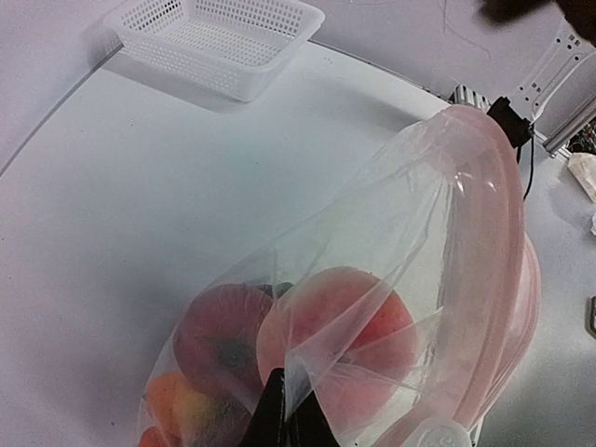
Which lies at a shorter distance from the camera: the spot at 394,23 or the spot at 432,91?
The spot at 394,23
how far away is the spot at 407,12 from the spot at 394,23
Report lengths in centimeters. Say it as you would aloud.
Four centimetres
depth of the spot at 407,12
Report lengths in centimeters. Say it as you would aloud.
Fifty-two centimetres
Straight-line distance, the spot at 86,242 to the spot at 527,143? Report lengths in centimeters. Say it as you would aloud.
Ninety centimetres
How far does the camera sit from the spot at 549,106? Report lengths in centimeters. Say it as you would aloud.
Fifty-five centimetres
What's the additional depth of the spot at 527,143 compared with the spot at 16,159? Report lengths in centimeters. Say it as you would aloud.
Twenty-one centimetres
